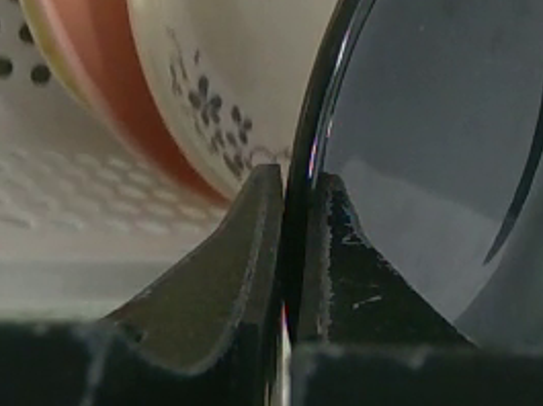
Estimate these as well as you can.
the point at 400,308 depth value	85 mm
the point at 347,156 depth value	157 mm
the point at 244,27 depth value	211 mm
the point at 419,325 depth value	81 mm
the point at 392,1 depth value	152 mm
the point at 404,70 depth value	164 mm
